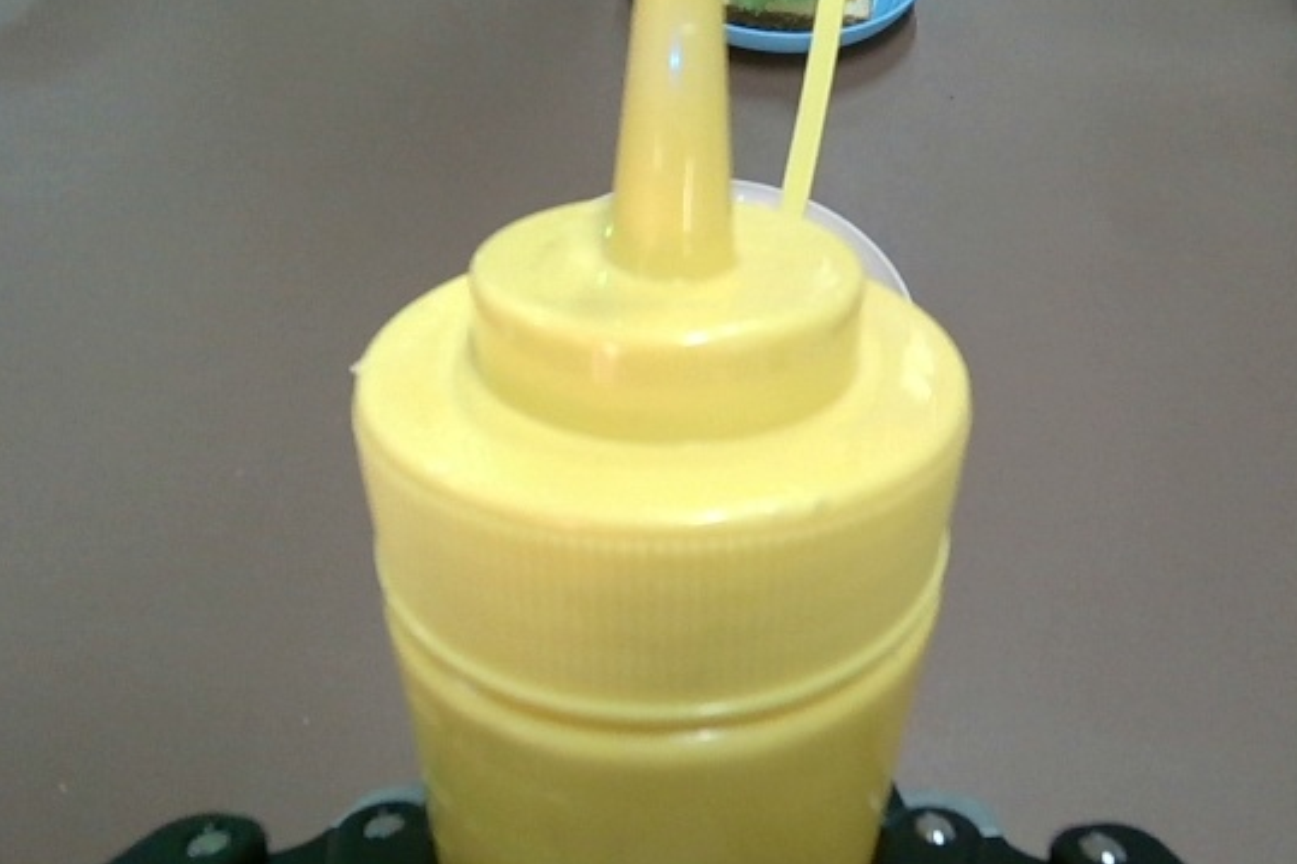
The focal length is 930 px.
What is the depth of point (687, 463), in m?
0.069
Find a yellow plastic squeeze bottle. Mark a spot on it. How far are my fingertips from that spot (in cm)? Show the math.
Where the fingertips would meet: at (690, 747), depth ≈ 16.4 cm
Yellow plastic squeeze bottle: at (662, 446), depth ≈ 7.1 cm
Ahead = object depth - fingertip depth = 7.1 - 16.4 = -9.3 cm
Right of the fingertips ≈ 0.4 cm
Down from the fingertips ≈ -5.7 cm
Distance = √(ahead² + right² + down²) = √((-9.3)² + 0.4² + (-5.7)²) = 10.9 cm
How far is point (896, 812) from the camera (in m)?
0.116
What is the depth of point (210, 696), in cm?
34.5
